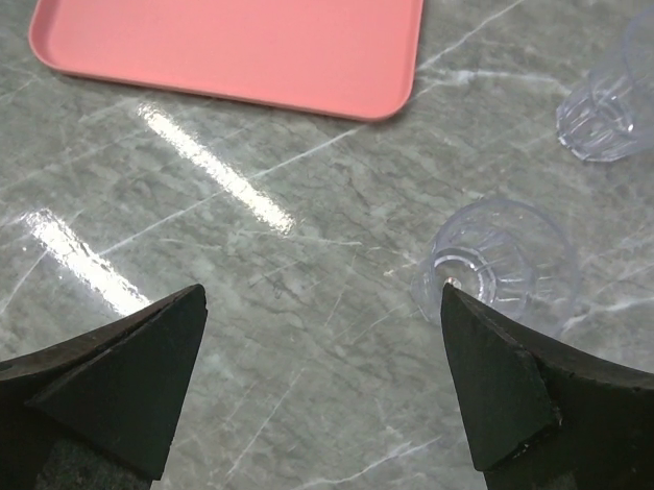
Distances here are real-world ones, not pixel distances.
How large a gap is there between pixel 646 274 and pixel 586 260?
0.160ft

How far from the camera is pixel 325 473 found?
28.4 cm

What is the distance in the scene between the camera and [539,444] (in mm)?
76

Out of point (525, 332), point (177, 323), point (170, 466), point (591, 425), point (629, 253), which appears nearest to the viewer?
point (591, 425)

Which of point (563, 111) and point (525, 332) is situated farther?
point (563, 111)

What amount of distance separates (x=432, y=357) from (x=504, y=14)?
0.301m

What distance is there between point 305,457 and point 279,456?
0.018 metres

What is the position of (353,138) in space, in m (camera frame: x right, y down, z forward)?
(0.021, -0.086, 0.329)

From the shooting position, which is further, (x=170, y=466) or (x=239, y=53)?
(x=239, y=53)

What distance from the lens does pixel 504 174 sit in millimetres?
327

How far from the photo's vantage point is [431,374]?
0.977 feet

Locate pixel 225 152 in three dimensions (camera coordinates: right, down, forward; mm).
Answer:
(-80, -73, 325)

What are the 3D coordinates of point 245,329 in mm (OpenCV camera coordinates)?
(-59, 62, 301)

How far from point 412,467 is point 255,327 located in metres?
0.149

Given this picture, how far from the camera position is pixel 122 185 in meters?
0.319

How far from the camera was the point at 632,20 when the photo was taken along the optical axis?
35.6 cm

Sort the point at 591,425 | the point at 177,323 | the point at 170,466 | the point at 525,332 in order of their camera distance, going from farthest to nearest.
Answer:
1. the point at 170,466
2. the point at 177,323
3. the point at 525,332
4. the point at 591,425

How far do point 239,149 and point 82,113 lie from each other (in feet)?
0.424

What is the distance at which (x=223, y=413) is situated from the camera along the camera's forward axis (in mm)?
290

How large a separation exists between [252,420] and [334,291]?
0.108m

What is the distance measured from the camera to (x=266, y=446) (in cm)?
28.7

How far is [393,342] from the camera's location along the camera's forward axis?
0.301 metres

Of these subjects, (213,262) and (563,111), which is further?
(563,111)
